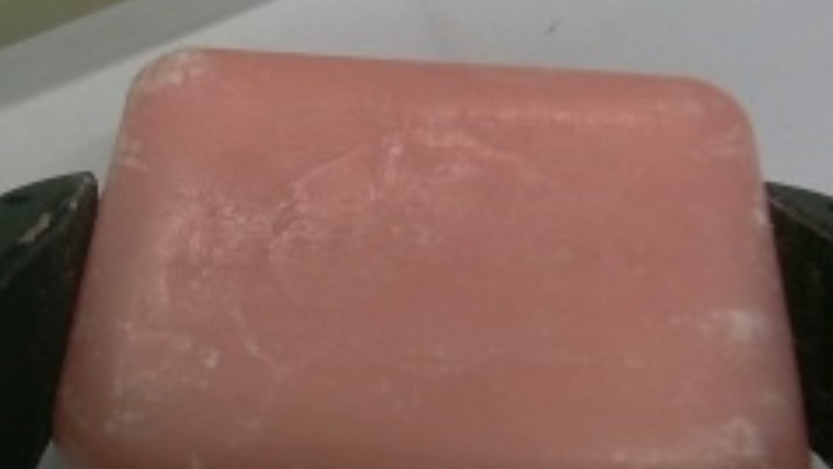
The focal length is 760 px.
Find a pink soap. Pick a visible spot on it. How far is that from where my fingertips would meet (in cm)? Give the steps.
Where the fingertips would meet: at (404, 222), depth ≈ 11.4 cm
Pink soap: at (428, 323), depth ≈ 7.3 cm
Forward = object depth - fingertip depth = 7.3 - 11.4 = -4.1 cm
Right of the fingertips ≈ -0.1 cm
Down from the fingertips ≈ 0.7 cm
Total distance = √(forward² + right² + down²) = √((-4.1)² + (-0.1)² + 0.7²) = 4.2 cm
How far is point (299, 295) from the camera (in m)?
0.07
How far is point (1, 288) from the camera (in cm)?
6.8
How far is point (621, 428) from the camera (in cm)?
6.9
